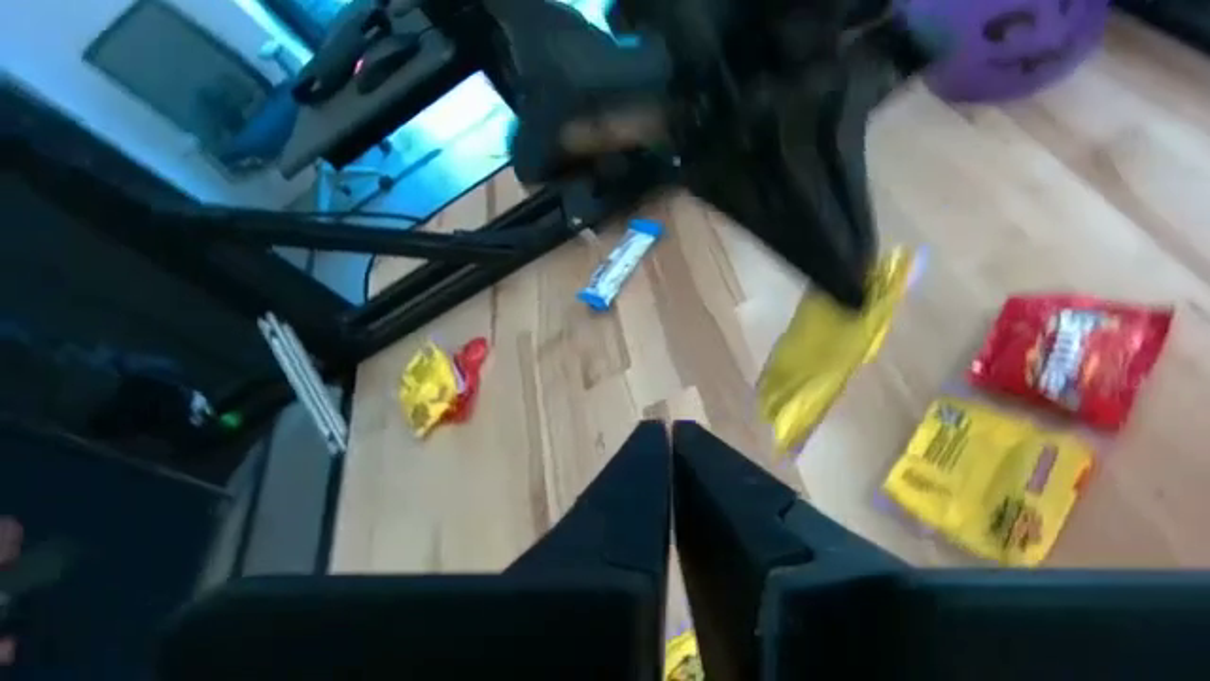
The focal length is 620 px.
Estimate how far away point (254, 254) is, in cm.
58.2
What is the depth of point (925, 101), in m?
0.462
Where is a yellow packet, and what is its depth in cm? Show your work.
Pixel: (989, 473)
Edges: (955, 541), (1017, 418)
Apparent size = sqrt((1017 - 955)^2 + (541 - 418)^2) = 138 px
True size: about 7.0 cm
Distance from the camera = focal length * true size / apparent size = 620 * 7.0 / 138 = 31.4 cm
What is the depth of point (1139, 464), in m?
0.281
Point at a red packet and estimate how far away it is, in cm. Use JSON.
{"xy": [1072, 347], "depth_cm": 31.2}
